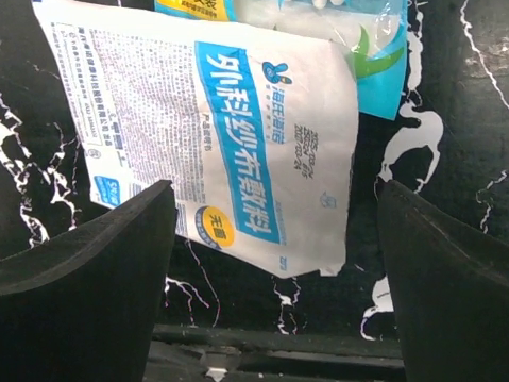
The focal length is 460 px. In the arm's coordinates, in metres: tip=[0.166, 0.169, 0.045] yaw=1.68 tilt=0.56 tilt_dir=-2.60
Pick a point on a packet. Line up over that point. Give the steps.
Packet: at (224, 148)
Where the gripper would land: (275, 190)
Gap right in the image ≈ -0.018 m
Gap up in the image ≈ 0.012 m
Image right, in the arm's axes = (cos(yaw), sin(yaw)) = (cos(1.68), sin(1.68)) = (-0.109, 0.994)
Image up, in the arm's axes = (-sin(yaw), cos(yaw)) = (-0.994, -0.109)
Move = gap right × image right + gap up × image up = -0.018 × (-0.109, 0.994) + 0.012 × (-0.994, -0.109) = (-0.010, -0.019) m
New position = tip + move = (0.166, 0.169) + (-0.010, -0.019) = (0.156, 0.150) m
Distance to move = √((-0.010)² + (-0.019)²) = 0.021 m
Already lined up (within 0.02 m)? 0.021 ≥ 0.02, so no
